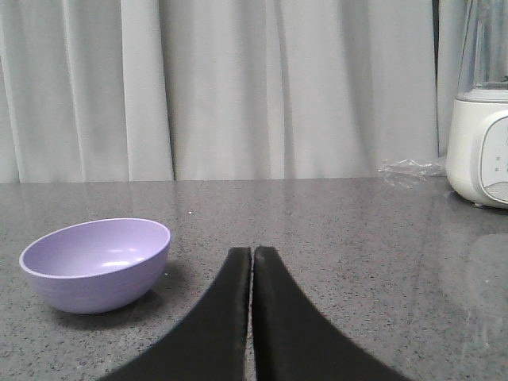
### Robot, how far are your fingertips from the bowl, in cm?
35.0

